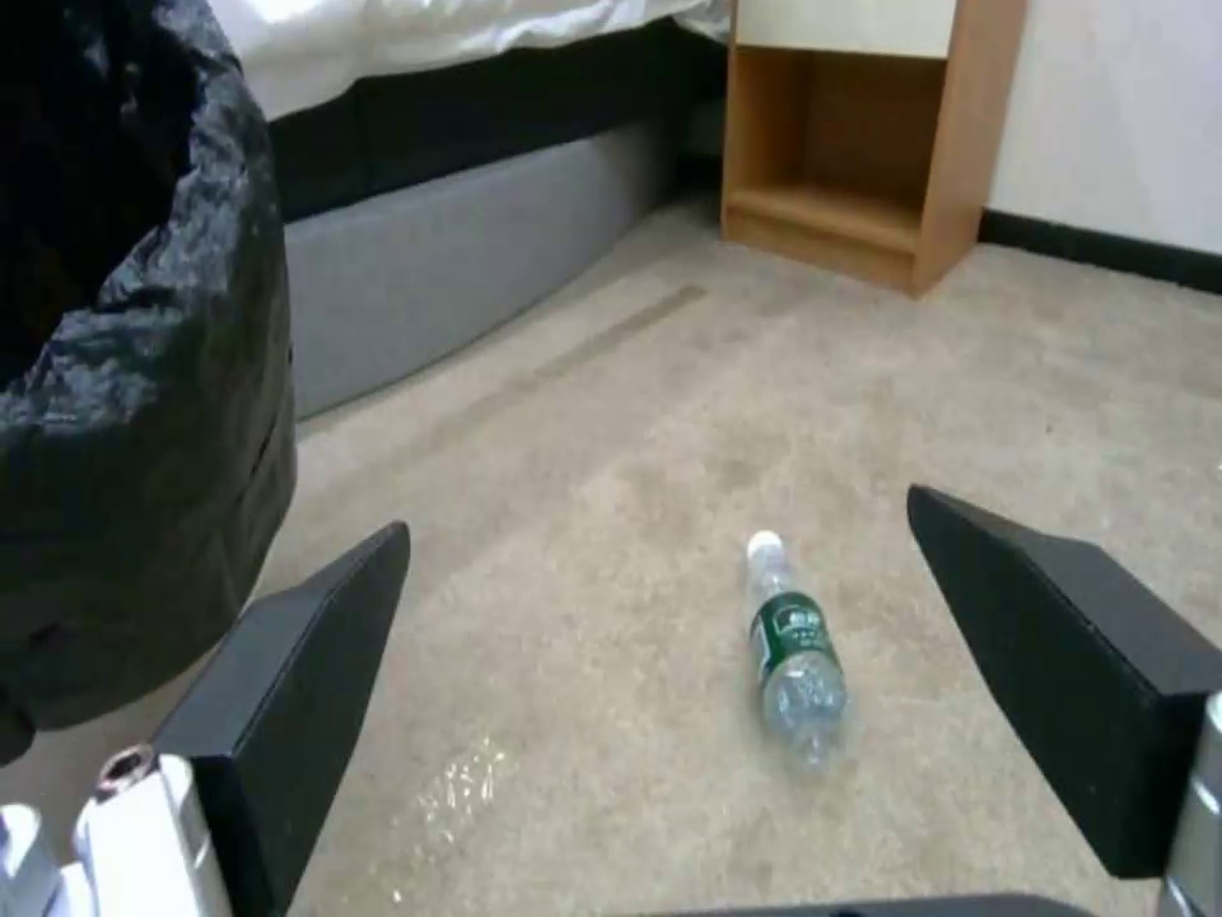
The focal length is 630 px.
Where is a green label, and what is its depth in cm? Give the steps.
Pixel: (793, 650)
Edge pixels: (753, 645), (824, 620)
Apparent size = √((824 − 753)² + (645 − 620)²) = 75 px
Physical size ≈ 5.2 cm
Distance from the camera = focal length × physical size ÷ apparent size = 630 × 5.2 ÷ 75 = 43.7 cm
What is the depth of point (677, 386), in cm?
83.9
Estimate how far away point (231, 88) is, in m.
0.294
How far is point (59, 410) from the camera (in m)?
0.225
